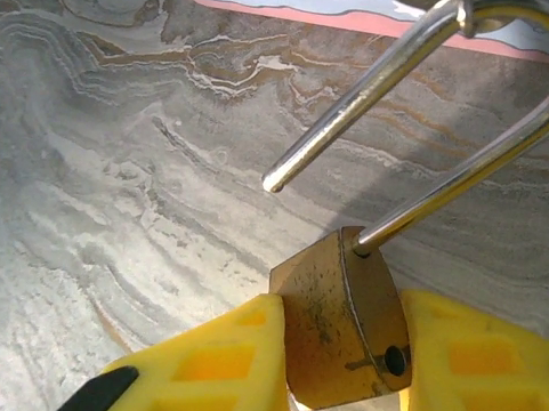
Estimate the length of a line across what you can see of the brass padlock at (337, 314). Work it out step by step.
Physical size ≈ 2.9 cm
Opposite edges: (322, 239), (356, 400)
Size in pixels = √((356 − 322)² + (400 − 239)²) = 165 px
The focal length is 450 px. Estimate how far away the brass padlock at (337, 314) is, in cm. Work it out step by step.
Depth = focal length × physical size / size in pixels = 450 × 2.9 / 165 = 7.9 cm
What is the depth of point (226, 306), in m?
0.111
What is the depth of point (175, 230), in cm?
11.9
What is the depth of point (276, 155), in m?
0.109
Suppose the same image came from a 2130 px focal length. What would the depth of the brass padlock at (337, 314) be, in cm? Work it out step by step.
Depth = focal length × physical size / size in pixels = 2130 × 2.9 / 165 = 37.4 cm
